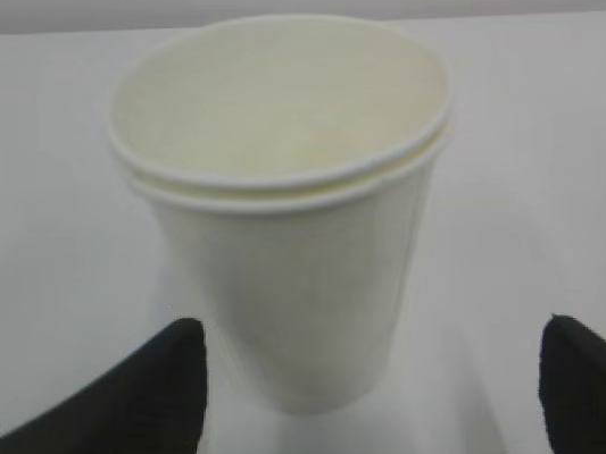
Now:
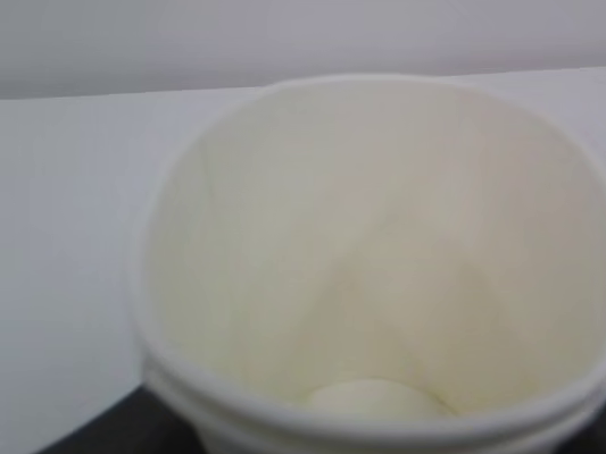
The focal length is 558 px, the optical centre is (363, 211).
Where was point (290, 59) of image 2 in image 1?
[301, 3]
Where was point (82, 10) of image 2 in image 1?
out of view
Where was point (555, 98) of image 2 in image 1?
[532, 43]
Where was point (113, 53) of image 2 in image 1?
out of view
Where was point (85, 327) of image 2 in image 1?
[139, 205]
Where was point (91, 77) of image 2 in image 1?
[126, 15]
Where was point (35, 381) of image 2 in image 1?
[106, 239]
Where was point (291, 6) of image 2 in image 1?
out of view
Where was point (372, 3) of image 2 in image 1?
out of view
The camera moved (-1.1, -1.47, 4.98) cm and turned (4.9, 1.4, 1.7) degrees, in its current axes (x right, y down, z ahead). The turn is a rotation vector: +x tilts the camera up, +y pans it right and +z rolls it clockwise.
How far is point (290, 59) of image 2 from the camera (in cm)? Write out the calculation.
Match in image 1: (301, 3)
Lens distortion: small
Without the rotation = (301, 3) rotated by (-4.9, -1.4, -1.7) degrees = (284, 57)
Parallax in x = 284 - 290 = -6 px, too small to triangulate
Depth by eye ≈ 33.5 cm
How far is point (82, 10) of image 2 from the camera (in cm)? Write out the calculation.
Match in image 1: out of view, so can't triangulate
Depth by eye ≈ 29.9 cm
